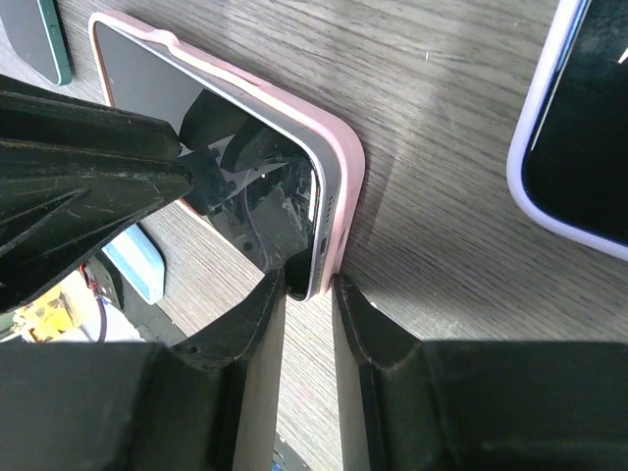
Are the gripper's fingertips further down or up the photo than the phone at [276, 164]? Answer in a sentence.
The gripper's fingertips are further down in the photo.
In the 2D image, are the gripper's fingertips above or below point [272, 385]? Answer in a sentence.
The gripper's fingertips appear above point [272, 385] in the 2D image.
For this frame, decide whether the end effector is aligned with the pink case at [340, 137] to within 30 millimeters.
No
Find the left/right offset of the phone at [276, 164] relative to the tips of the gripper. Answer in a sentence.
Taken left-right from the claw, the phone at [276, 164] is located 10 millimeters left.
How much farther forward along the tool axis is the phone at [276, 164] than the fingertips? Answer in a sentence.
Looking down the gripper's axis, the fingertips are behind the phone at [276, 164] by 15 millimeters.
